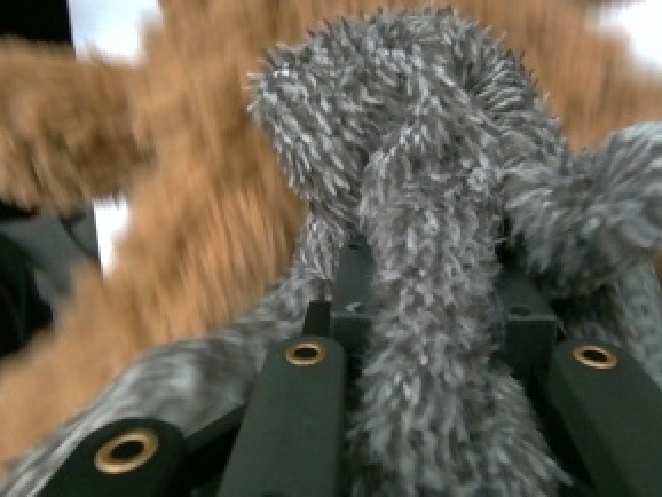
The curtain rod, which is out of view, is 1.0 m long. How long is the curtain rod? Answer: The curtain rod is 1.0 m long.
How much farther from the camera is the spot at x=541, y=227 than the spot at x=633, y=482? Answer in cm. Reply in plain English. Answer: From the camera, the spot at x=541, y=227 is more distant than the spot at x=633, y=482 by 3.7 centimeters.
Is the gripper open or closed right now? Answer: The gripper looks open, with its dark fingers apart on either side of the grey fuzzy material.
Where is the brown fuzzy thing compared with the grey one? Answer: Behind the grey one
What is the depth value of the spot at x=470, y=221? Answer in cm. Reply in plain English. Answer: Measured from the camera, the spot at x=470, y=221 is 8.2 centimeters away.
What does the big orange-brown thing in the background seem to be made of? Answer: Fluffy, fur-like fabric
In this picture, how far from the camera is the spot near x=436, y=248? Answer in cm. Reply in plain English. Answer: The distance between the lens and the spot near x=436, y=248 is 7.9 centimeters.
